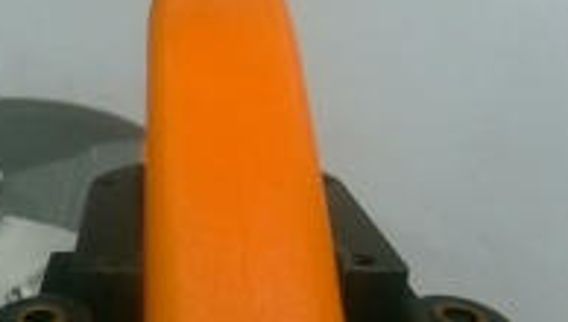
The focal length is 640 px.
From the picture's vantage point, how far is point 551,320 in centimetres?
20.3

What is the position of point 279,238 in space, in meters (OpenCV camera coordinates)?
(-0.001, 0.009, 0.079)

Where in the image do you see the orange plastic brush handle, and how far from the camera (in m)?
[238, 270], 0.075 m

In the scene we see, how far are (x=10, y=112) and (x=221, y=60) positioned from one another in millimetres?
152

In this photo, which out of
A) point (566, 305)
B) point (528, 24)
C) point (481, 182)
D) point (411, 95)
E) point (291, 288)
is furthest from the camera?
point (528, 24)

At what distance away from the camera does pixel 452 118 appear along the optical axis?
25.8 centimetres

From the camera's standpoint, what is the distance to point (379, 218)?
0.23m

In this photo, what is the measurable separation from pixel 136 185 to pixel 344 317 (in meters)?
0.04

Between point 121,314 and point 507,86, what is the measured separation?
225 millimetres

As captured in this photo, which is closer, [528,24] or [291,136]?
[291,136]

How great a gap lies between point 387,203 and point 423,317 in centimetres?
15.7

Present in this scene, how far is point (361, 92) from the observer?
268 mm

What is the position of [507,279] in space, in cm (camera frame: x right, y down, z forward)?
(6.7, 3.7, 21.2)

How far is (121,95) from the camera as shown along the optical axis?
26.9 cm

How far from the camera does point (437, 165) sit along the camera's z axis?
242mm

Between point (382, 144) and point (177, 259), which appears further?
point (382, 144)

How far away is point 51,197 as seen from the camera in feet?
0.72

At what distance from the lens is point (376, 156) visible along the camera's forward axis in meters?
0.24
